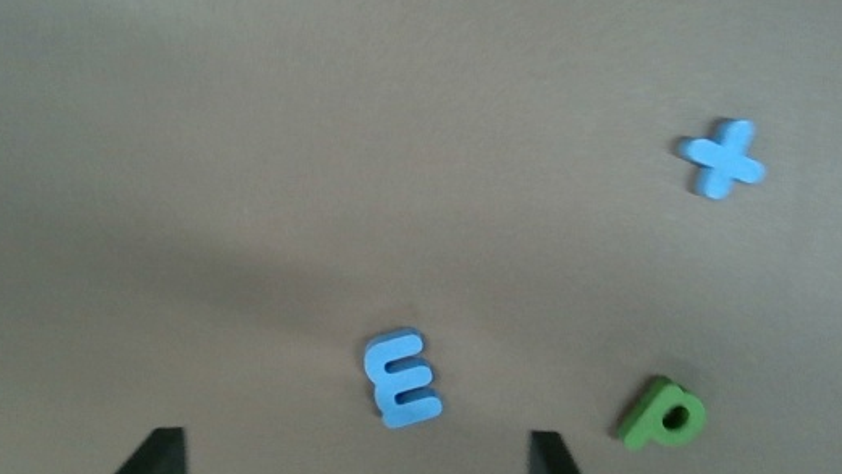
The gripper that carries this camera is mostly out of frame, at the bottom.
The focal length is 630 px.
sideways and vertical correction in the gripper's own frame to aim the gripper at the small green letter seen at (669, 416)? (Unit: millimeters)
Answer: 123 right and 21 down
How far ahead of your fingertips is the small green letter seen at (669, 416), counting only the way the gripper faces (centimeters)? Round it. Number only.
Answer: 9
